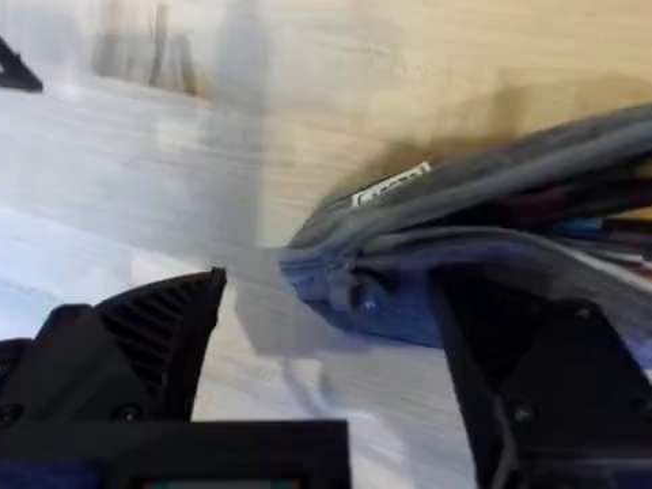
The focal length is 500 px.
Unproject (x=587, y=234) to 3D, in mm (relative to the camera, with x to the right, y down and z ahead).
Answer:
(111, -4, 212)

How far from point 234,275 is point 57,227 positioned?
118 mm

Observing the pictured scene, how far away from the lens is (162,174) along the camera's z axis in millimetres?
284

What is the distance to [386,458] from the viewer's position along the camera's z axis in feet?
0.893

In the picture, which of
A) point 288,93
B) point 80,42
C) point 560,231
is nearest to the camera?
point 560,231

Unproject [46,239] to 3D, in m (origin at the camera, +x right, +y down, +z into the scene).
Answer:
(-0.172, -0.003, 0.305)

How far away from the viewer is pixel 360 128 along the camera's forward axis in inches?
10.13

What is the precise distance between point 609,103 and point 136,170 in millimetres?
249

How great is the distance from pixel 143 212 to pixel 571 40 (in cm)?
24.1

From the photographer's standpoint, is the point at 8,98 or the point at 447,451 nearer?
the point at 447,451

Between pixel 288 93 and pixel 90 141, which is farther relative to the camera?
pixel 90 141

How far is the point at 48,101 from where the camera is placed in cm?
29.5

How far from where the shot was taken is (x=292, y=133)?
26.5 cm

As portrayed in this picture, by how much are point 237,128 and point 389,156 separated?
85 millimetres

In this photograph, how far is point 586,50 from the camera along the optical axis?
231 mm

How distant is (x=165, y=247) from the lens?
0.288m

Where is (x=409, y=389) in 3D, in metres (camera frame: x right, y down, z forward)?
(0.044, 0.077, 0.266)

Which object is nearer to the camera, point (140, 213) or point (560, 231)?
point (560, 231)

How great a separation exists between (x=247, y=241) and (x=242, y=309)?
0.128 feet

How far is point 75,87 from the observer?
290mm

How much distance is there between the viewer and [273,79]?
0.868ft

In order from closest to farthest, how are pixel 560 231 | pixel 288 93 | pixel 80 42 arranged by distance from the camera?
pixel 560 231 → pixel 288 93 → pixel 80 42

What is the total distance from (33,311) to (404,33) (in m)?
0.276
